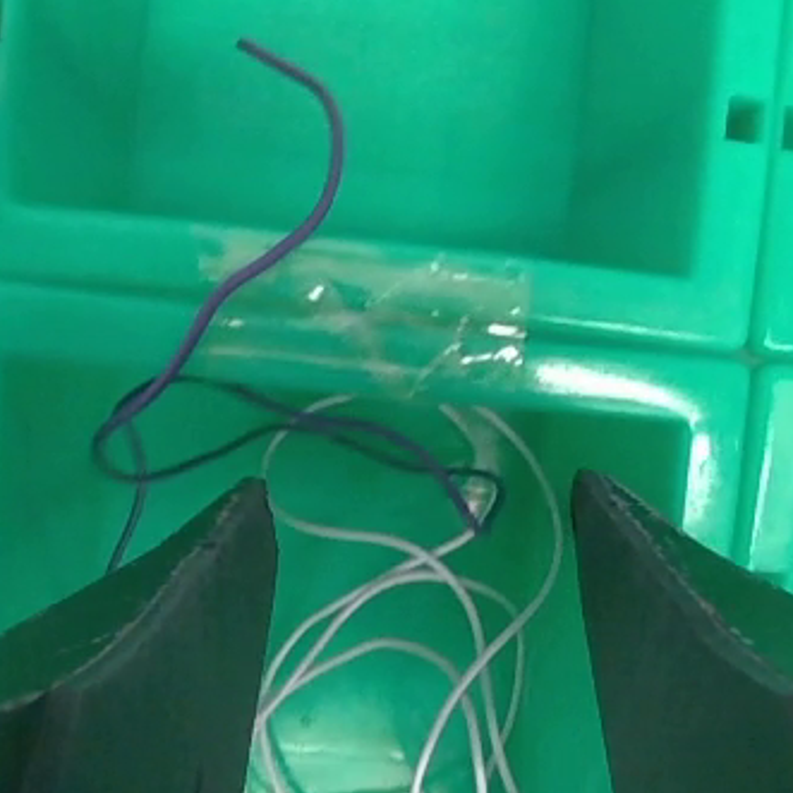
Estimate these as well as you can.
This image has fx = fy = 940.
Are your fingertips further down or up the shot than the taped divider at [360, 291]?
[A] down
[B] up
A

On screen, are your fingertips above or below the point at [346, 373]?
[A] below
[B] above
A

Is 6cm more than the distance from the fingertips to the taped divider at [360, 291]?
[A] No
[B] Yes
B

